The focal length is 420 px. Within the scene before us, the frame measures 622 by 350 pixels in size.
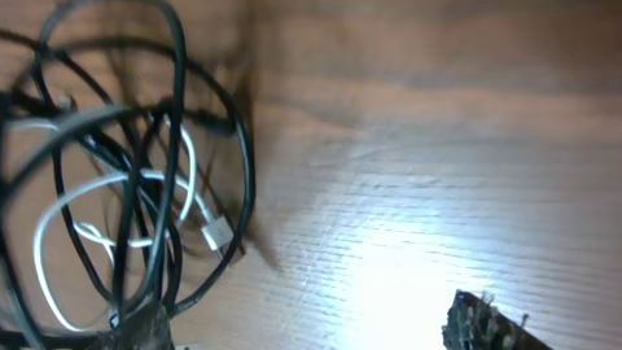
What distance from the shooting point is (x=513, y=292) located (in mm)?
175

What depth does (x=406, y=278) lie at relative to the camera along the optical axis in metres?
0.194

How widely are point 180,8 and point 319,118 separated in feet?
0.297

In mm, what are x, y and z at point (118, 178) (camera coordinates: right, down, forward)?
(-113, 2, 242)

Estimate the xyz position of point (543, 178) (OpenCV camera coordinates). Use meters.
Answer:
(0.087, 0.001, 0.160)

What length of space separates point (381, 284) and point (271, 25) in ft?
0.427

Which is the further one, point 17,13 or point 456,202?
point 17,13

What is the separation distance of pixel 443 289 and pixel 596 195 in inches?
2.77

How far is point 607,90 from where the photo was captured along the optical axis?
0.145 m

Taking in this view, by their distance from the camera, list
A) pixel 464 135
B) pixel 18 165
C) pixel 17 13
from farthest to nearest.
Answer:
pixel 18 165 → pixel 17 13 → pixel 464 135

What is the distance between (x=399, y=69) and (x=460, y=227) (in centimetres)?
7.0

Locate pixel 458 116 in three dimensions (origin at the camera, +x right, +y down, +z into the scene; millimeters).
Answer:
(57, -23, 167)

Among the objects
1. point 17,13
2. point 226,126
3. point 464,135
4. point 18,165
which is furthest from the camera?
point 18,165

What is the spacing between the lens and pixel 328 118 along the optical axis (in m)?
0.190

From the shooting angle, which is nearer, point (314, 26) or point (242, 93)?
point (314, 26)

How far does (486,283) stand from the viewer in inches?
7.04

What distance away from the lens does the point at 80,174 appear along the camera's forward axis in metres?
0.272

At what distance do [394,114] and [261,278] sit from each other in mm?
116

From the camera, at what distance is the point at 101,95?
246mm

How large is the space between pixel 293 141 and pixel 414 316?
0.100 m

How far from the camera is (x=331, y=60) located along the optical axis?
0.183 meters

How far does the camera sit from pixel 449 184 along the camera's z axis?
17.5 cm
